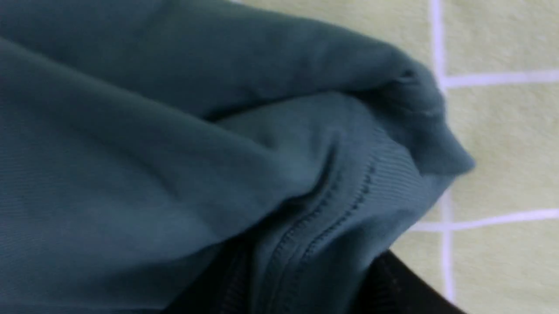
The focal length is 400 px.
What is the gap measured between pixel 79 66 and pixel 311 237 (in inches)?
2.58

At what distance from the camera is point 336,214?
0.091 meters

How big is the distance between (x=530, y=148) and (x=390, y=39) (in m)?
0.051

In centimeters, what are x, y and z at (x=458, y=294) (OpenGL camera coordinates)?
(5.5, -4.2, -12.9)

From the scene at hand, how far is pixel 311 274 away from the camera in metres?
0.092

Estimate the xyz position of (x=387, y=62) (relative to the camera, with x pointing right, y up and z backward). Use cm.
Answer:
(2.4, 2.5, -9.6)

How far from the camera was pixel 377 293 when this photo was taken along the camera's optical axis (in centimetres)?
9.3

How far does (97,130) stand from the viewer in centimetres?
8.8

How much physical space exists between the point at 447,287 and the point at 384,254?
4.0 cm

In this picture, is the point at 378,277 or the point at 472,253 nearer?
the point at 378,277

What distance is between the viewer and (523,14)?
101 millimetres

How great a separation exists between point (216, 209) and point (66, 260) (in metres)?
0.038

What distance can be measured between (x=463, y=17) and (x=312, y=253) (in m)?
0.071

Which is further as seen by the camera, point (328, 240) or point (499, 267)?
point (499, 267)

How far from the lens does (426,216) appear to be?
118 millimetres

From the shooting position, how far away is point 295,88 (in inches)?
3.77

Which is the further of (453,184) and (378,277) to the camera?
(453,184)

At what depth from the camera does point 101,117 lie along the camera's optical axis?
0.285 ft

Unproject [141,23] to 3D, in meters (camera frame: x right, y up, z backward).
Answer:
(-0.033, 0.032, -0.090)

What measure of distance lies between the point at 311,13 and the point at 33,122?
6.9 centimetres

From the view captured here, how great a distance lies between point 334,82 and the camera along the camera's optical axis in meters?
0.097
